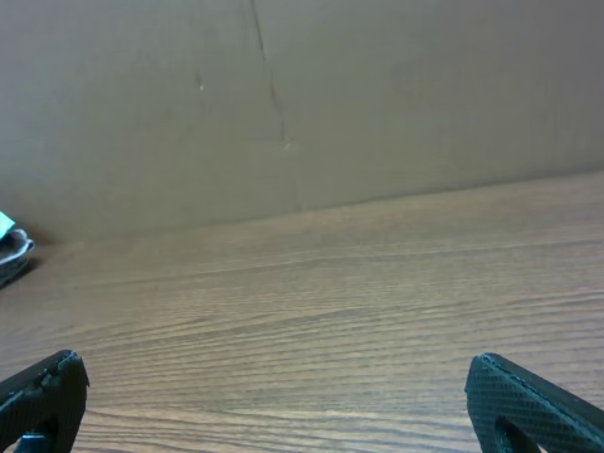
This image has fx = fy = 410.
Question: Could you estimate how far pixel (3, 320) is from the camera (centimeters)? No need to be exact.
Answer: 54 cm.

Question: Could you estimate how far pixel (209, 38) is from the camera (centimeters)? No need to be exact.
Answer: 54 cm.

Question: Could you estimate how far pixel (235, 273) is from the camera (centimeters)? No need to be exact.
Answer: 52 cm.

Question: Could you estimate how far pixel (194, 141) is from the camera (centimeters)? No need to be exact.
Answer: 62 cm.

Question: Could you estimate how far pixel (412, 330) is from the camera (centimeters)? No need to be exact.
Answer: 37 cm.

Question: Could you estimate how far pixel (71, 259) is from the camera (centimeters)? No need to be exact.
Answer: 68 cm.

